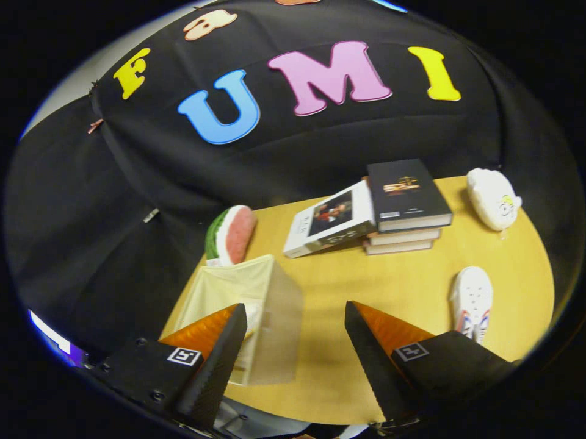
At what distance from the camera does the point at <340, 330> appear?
Approx. 13.5in
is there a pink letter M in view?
Yes, there is.
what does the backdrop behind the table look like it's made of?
It looks like black fabric.
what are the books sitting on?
A light wooden tabletop.
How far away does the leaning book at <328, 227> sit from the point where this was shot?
Approx. 19.1in
